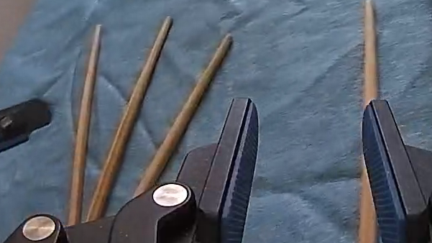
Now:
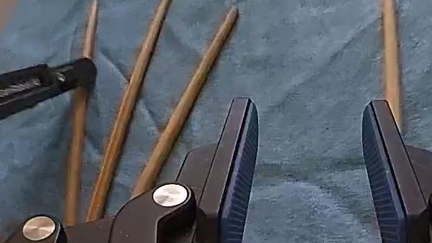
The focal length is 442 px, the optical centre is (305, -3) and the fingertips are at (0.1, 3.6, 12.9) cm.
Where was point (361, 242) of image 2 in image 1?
out of view
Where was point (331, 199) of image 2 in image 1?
[312, 209]
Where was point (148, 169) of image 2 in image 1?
[145, 181]
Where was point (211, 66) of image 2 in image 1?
[205, 89]
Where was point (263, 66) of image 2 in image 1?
[253, 88]
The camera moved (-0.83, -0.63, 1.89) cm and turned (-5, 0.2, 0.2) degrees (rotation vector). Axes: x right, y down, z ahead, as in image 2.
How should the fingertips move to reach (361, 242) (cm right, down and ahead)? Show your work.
Match in image 1: out of view, so can't triangulate
Depth by eye ≈ 16.5 cm
Right of the camera ≈ 2.3 cm
Down from the camera ≈ 10.4 cm
From the fingertips = (right, down, depth) - fingertips = (2.3, 10.4, 16.5) - (0.1, 3.6, 12.9) = (2.2, 6.8, 3.6) cm
Between the fingers? no
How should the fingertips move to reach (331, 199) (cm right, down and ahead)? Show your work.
Match in image 1: (312, 209)
Lens distortion: too large to triangulate
Depth by eye ≈ 18.3 cm
Right of the camera ≈ 1.1 cm
Down from the camera ≈ 9.1 cm
From the fingertips = (right, down, depth) - fingertips = (1.1, 9.1, 18.3) - (0.1, 3.6, 12.9) = (1.0, 5.5, 5.4) cm
Between the fingers? no
